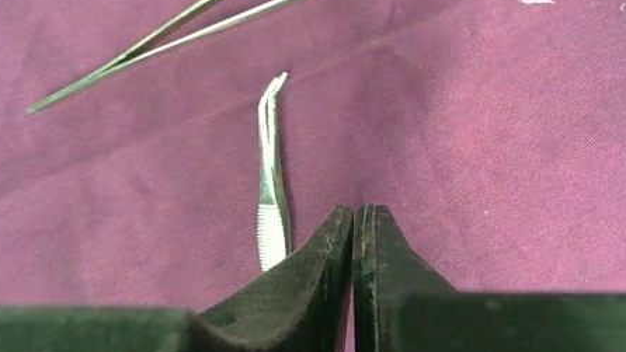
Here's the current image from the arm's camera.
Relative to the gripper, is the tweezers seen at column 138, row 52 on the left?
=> Yes
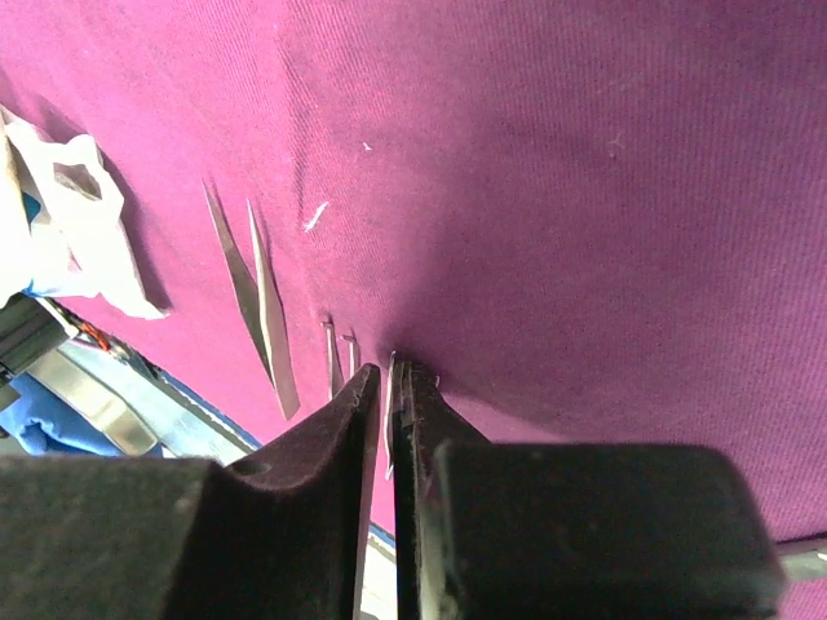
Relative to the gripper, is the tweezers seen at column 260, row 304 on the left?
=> Yes
